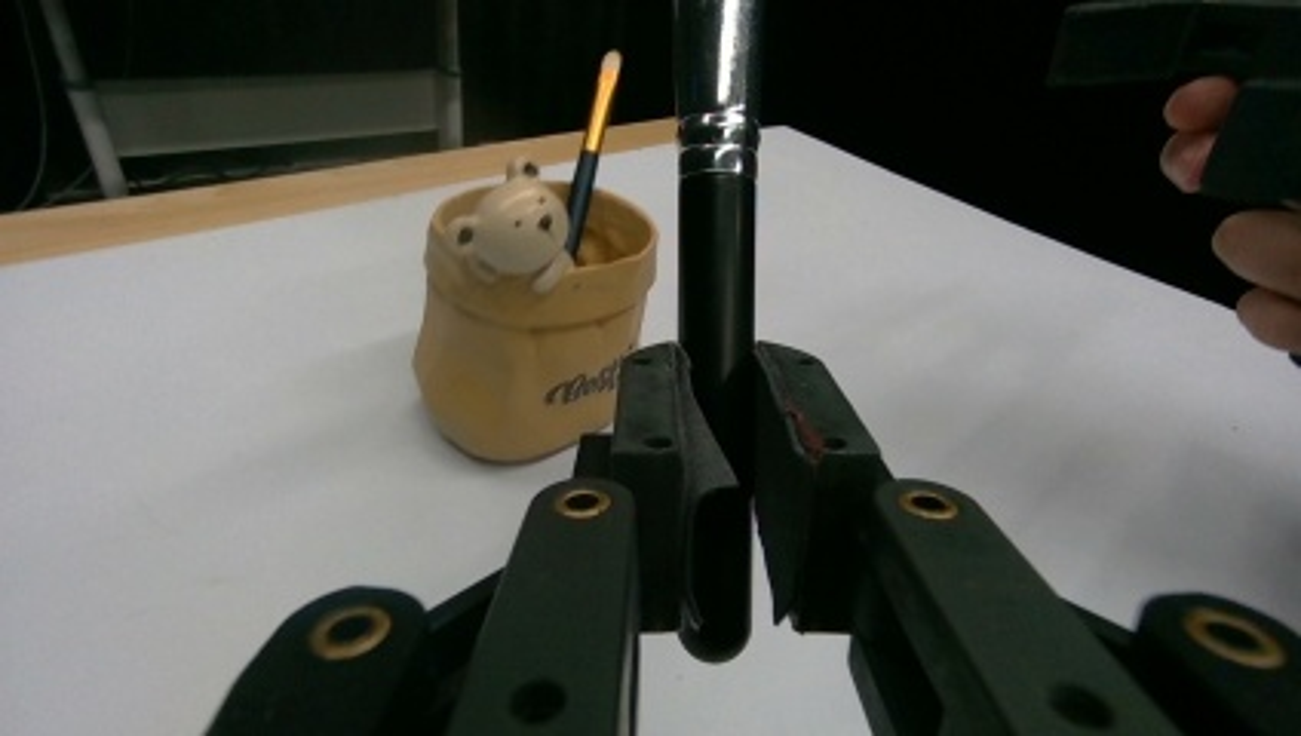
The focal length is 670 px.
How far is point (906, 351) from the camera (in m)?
0.34
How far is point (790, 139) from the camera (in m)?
0.61
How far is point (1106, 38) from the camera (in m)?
0.22
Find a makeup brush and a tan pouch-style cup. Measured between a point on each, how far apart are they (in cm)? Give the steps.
Makeup brush: pixel (584, 176), depth ≈ 24.6 cm
Tan pouch-style cup: pixel (523, 348), depth ≈ 20.8 cm
Offset across the image ≈ 6.7 cm
Depth offset = 24.6 - 20.8 = 3.8 cm
Straight-line distance = sqrt(offset across the image^2 + depth offset^2) = sqrt(6.7^2 + 3.8^2) = 7.7 cm
